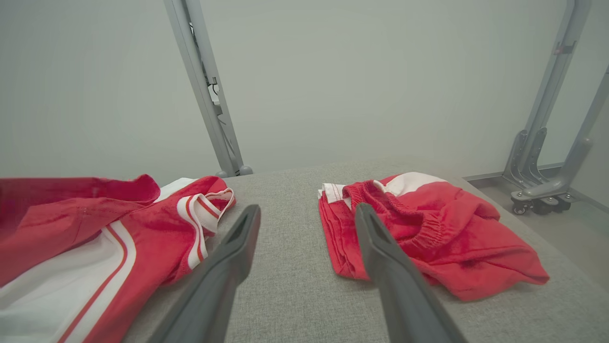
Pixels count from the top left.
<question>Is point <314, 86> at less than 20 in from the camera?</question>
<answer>Nope</answer>
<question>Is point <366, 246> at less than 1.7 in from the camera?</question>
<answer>Nope</answer>
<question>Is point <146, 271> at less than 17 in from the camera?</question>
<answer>Yep</answer>
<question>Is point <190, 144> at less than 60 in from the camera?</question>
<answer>Yep</answer>
